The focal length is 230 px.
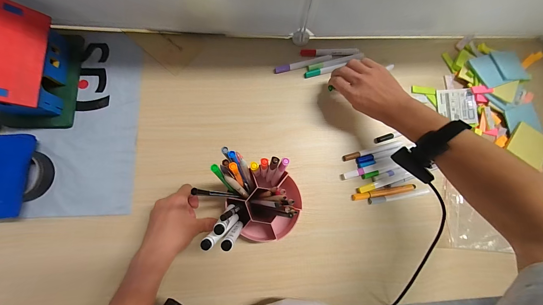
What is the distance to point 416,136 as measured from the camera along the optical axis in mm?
362

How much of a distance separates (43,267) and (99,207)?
0.15m

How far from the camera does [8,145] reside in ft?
1.32

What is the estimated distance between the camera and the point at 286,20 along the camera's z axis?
487 mm

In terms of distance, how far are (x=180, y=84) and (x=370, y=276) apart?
1.773ft

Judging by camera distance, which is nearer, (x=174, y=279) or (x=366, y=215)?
(x=174, y=279)

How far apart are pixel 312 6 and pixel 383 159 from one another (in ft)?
1.05

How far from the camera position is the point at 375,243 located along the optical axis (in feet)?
1.48

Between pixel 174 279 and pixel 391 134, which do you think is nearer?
pixel 174 279

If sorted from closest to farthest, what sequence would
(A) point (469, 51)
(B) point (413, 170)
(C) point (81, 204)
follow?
(B) point (413, 170), (C) point (81, 204), (A) point (469, 51)

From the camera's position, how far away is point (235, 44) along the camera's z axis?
20.24 inches

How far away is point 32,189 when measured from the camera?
412 mm

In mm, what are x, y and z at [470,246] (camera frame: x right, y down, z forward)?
(364, 172, 420)

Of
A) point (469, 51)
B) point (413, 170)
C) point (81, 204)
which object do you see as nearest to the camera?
point (413, 170)

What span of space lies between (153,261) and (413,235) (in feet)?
1.48

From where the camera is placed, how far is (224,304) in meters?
0.42

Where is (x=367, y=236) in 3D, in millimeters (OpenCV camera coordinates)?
(189, 167, 454)

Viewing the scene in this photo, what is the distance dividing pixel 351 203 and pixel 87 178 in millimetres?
514

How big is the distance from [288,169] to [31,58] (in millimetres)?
483

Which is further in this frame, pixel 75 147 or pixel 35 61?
pixel 75 147

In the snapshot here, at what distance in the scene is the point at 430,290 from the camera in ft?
1.46

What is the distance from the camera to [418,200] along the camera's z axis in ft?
1.42

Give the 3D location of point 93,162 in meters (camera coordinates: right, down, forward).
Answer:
(-0.341, 0.020, 0.441)
